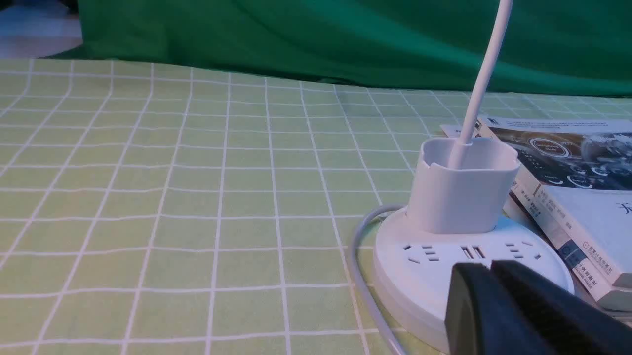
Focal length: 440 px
Q: I need the depth offset of point (345, 140) relative to point (478, 249), please. Roughly is fine. Tell me briefly.
A: Depth difference is 18 centimeters.
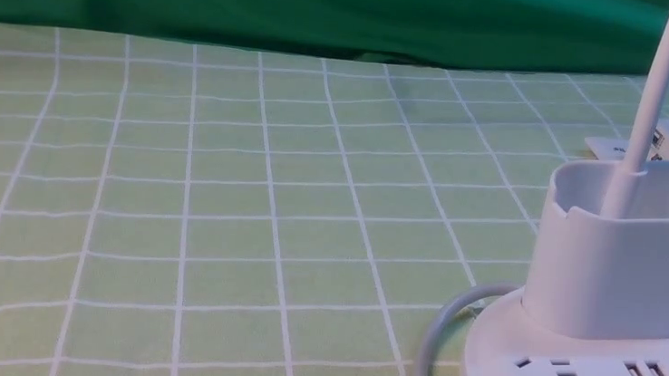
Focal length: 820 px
Q: I need the depth offset of point (46, 86) relative to point (392, 194), please. Roughly is fine. Tell me briefly.
A: Depth difference is 9 centimeters.
